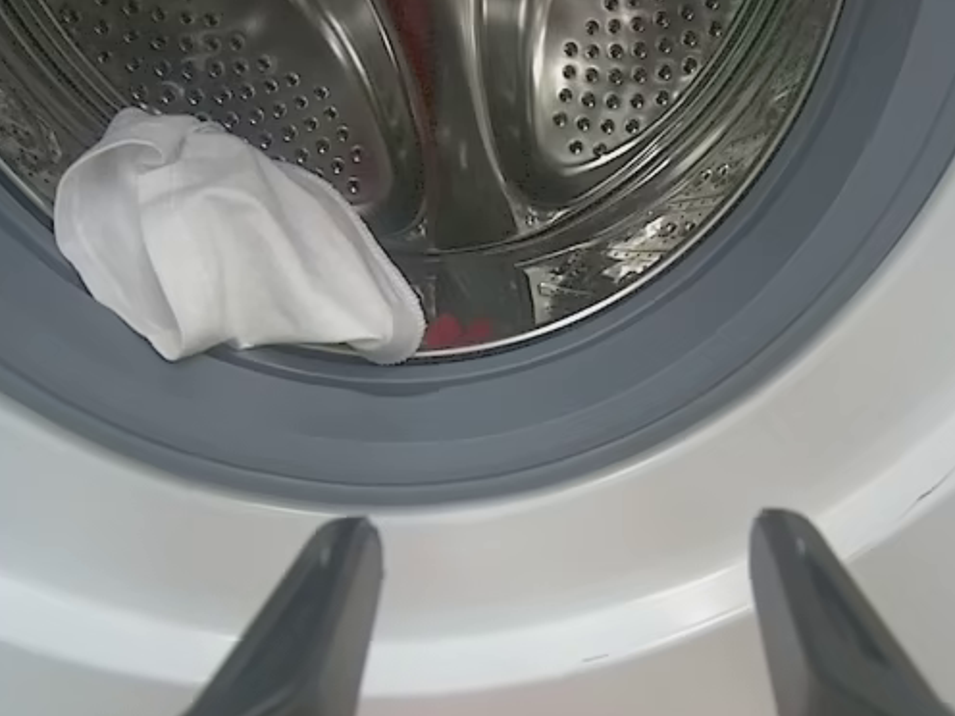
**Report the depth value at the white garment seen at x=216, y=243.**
33.4 centimeters

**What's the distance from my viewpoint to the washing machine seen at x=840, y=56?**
28.0 centimeters

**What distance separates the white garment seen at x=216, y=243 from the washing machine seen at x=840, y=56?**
21.9 centimeters

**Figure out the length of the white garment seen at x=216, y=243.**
13.7 centimeters

